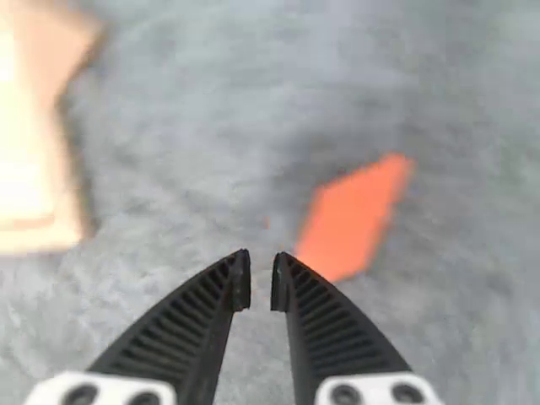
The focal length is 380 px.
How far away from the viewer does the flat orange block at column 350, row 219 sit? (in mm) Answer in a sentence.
From the viewpoint of this photo, the flat orange block at column 350, row 219 is 162 mm away.

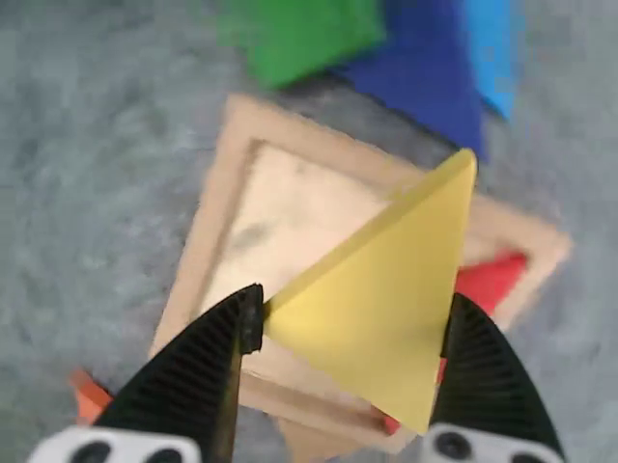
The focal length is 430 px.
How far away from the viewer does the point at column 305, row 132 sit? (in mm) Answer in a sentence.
From the viewpoint of this photo, the point at column 305, row 132 is 139 mm away.

